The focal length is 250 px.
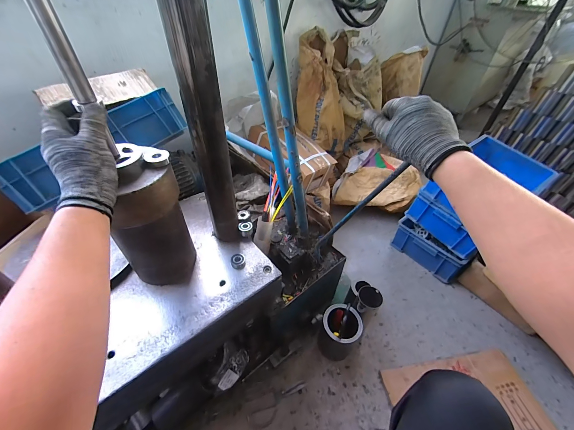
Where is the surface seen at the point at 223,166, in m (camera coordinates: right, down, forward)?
(-0.129, -0.100, 0.518)

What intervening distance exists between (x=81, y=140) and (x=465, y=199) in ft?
1.565

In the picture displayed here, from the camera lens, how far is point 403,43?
1.699 meters

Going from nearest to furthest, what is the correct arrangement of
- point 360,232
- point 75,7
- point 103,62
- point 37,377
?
point 37,377
point 75,7
point 103,62
point 360,232

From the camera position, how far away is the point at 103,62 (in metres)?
0.794

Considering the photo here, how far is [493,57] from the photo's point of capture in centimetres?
184.4

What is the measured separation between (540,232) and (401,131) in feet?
0.624

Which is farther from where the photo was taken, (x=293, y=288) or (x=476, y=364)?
(x=476, y=364)

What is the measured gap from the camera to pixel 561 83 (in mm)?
1138

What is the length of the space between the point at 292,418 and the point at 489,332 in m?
0.781

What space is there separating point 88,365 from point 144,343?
0.269 m

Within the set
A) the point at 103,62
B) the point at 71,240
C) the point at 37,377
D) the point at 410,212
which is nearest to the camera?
the point at 37,377

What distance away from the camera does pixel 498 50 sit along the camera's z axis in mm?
1785

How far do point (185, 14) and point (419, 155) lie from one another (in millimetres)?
361

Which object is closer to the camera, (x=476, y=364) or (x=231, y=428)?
(x=231, y=428)

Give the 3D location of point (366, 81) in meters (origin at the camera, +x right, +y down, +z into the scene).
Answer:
(0.407, -0.688, 1.308)

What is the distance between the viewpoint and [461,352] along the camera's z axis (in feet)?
2.949

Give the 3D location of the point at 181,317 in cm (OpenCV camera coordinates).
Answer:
(-20.9, 20.3, 50.3)

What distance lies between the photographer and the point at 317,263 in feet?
2.442

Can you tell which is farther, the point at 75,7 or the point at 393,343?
the point at 393,343

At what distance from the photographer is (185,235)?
1.769ft

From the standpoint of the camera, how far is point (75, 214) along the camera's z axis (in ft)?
0.961

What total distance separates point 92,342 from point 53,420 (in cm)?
6.8
